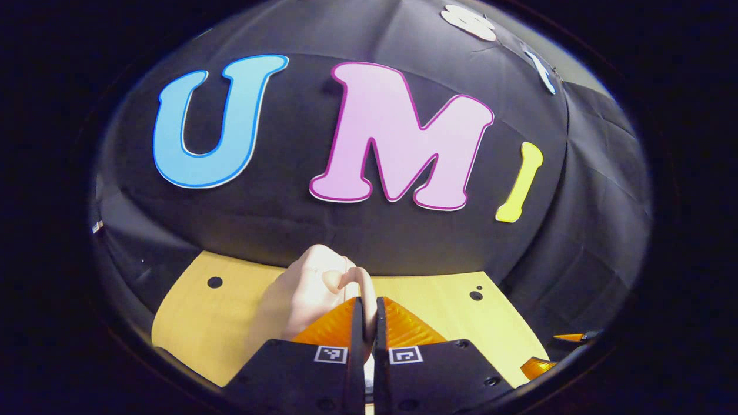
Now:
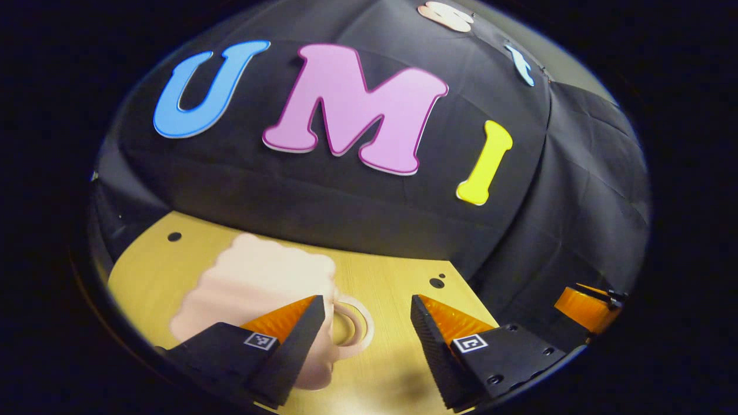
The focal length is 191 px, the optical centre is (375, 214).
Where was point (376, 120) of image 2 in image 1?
[431, 161]
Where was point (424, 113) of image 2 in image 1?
[473, 146]
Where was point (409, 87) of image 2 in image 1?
[459, 118]
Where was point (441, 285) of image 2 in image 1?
[480, 297]
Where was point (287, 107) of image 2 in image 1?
[334, 151]
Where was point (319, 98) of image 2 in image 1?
[370, 139]
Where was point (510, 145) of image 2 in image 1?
[541, 162]
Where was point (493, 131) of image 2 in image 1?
[528, 153]
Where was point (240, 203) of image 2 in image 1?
[287, 248]
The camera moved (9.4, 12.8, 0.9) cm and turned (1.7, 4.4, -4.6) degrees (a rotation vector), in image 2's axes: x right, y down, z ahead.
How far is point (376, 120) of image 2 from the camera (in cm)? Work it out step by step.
In image 1: (431, 161)
Lens distortion: too large to triangulate
Depth ≈ 38.3 cm
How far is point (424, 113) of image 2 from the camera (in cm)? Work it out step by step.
In image 1: (473, 146)
Lens distortion: too large to triangulate
Depth ≈ 39.6 cm
